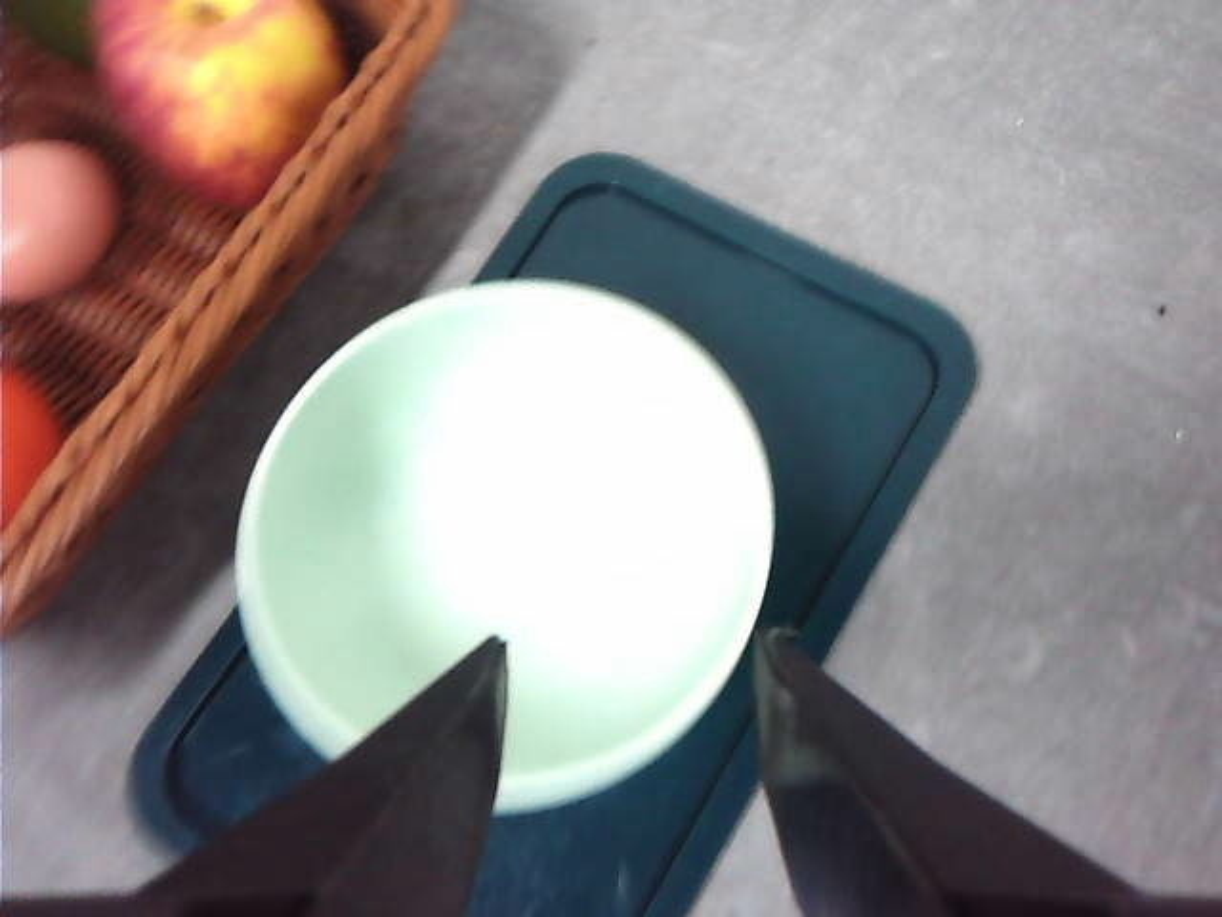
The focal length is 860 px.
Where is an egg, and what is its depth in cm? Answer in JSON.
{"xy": [62, 191], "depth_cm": 27.6}
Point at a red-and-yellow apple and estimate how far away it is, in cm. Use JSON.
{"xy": [218, 85], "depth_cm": 24.6}
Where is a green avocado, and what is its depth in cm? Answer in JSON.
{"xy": [69, 27], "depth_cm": 28.6}
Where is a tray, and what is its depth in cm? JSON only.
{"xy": [854, 373], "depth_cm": 28.1}
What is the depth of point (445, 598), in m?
0.257
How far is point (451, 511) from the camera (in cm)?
25.8
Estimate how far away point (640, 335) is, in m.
0.225
